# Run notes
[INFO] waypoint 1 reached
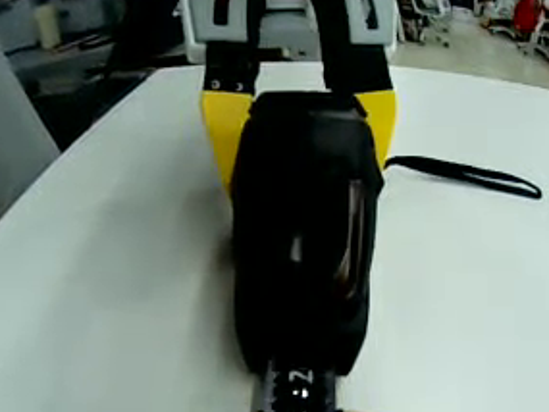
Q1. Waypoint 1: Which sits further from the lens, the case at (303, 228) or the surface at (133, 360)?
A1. The surface at (133, 360).

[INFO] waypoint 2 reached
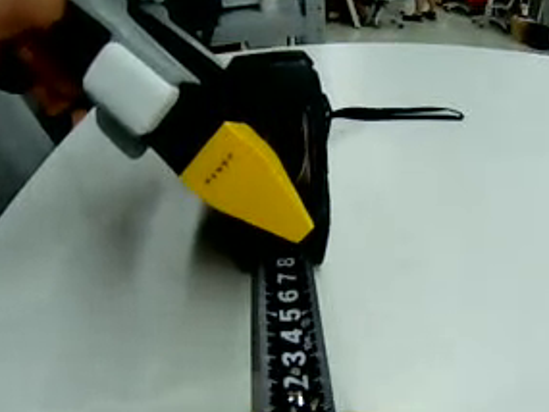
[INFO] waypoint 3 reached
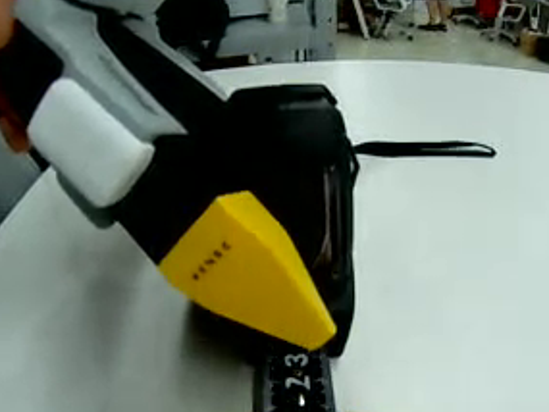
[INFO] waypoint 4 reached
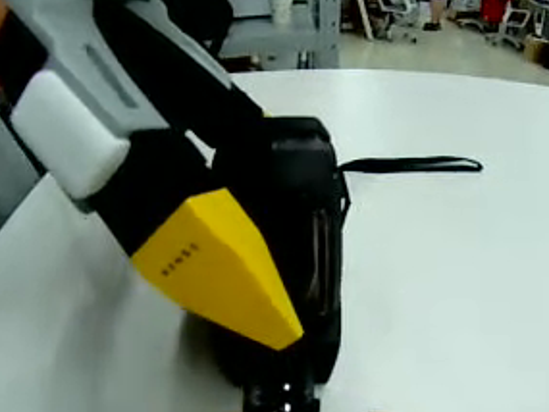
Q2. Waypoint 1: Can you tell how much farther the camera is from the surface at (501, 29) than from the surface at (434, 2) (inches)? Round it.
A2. 30 in.

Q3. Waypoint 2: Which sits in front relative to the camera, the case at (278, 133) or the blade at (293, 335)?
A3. The blade.

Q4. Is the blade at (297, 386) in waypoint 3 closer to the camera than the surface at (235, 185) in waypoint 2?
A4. Yes.

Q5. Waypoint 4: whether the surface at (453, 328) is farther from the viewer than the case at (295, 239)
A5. Yes.

